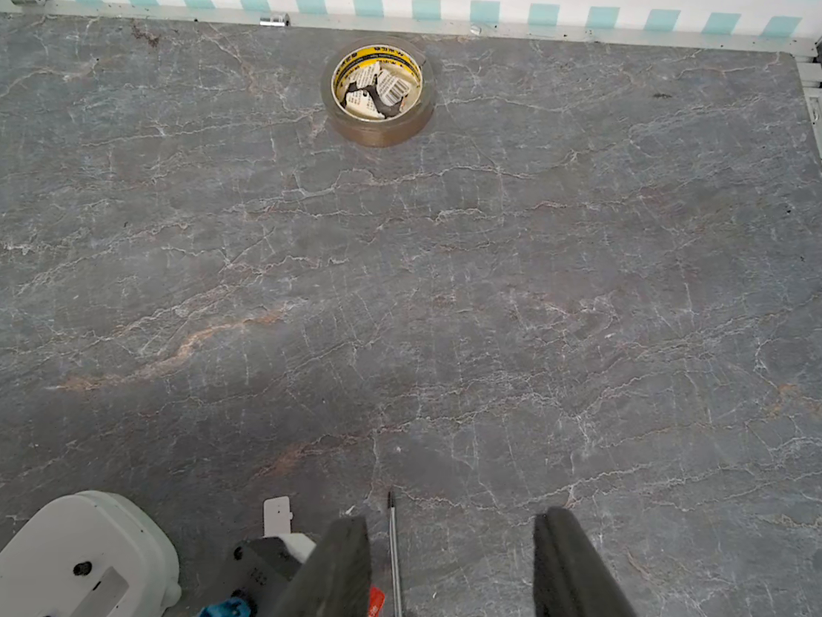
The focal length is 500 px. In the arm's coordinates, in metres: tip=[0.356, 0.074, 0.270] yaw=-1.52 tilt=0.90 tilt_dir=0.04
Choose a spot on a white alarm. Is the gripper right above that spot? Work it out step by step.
White alarm: at (70, 604)
Where the gripper would land: (446, 532)
Gap right in the picture ≈ -0.218 m
Gap up in the picture ≈ -0.037 m
Picture right, in the arm's axes = (cos(yaw), sin(yaw)) = (cos(-1.52), sin(-1.52)) = (0.051, -0.999)
Picture up, in the arm's axes = (-sin(yaw), cos(yaw)) = (0.999, 0.051)
Move = gap right · picture right + gap up · picture up = -0.218 · (0.051, -0.999) + (-0.037) · (0.999, 0.051) = (-0.048, 0.216) m
Goal = tip + move = (0.356, 0.074) + (-0.048, 0.216) = (0.308, 0.290) m
Length of the move = √((-0.048)² + 0.216²) = 0.221 m
Lined up (within 0.02 m)? 0.221 ≥ 0.02, so no
